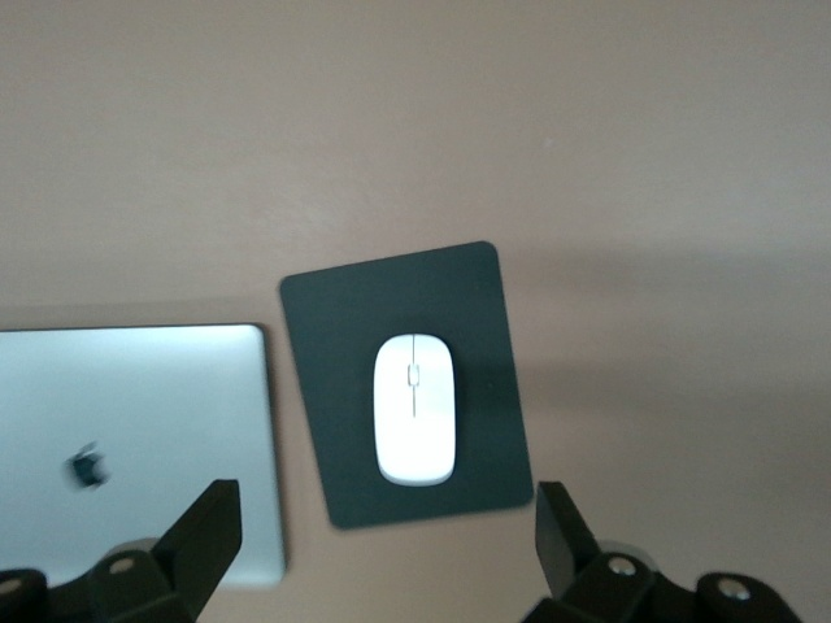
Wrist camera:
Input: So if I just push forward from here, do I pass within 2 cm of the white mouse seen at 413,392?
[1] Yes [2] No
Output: 1
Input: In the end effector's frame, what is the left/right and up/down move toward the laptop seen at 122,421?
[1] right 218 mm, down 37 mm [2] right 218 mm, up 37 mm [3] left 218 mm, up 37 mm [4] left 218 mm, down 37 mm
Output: 4
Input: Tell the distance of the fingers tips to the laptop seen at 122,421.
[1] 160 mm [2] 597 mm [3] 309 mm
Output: 3
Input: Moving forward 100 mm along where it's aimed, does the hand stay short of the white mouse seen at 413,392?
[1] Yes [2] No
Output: 1
